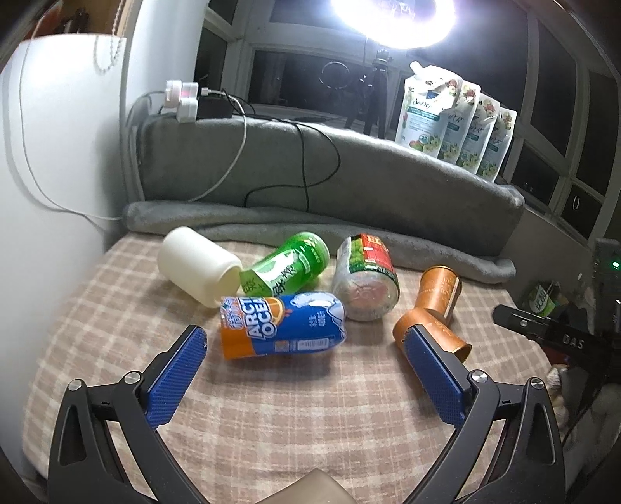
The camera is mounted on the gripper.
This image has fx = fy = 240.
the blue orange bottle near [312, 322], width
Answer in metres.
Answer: 0.054 meters
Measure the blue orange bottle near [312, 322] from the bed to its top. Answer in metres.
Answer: 0.062 meters
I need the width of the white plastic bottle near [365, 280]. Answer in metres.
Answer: 0.075 meters
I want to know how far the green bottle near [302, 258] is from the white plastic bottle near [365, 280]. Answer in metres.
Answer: 0.083 meters
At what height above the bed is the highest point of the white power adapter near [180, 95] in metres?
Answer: 0.262 meters
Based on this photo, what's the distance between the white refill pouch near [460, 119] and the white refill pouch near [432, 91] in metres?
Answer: 0.091 meters
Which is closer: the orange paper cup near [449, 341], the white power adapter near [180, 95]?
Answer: the orange paper cup
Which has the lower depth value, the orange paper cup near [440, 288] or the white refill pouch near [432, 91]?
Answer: the orange paper cup
